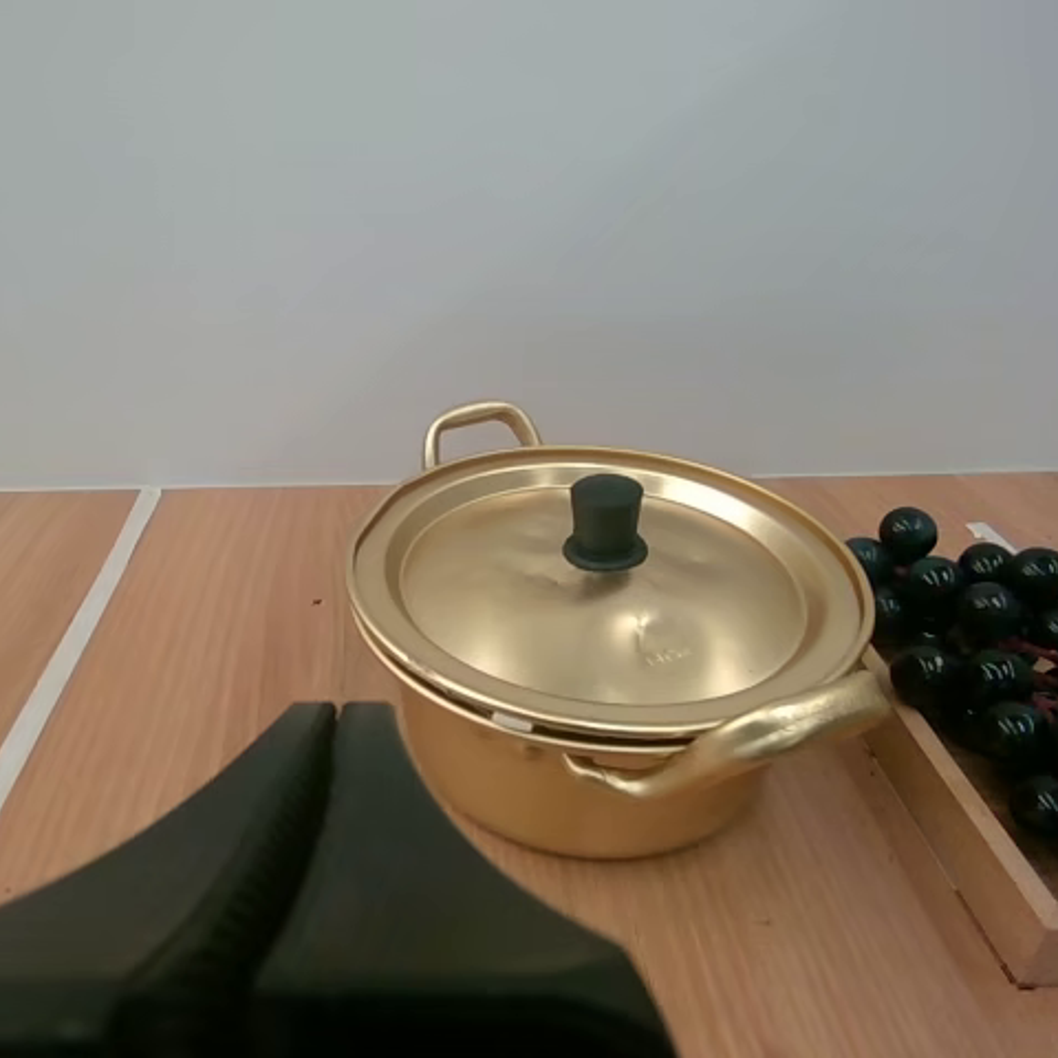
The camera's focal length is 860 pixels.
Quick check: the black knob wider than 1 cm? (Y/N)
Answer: Y
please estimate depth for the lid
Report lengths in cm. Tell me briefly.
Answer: Looks like 26.9 cm.
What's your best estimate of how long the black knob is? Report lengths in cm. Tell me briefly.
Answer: Around 3.1 cm long.
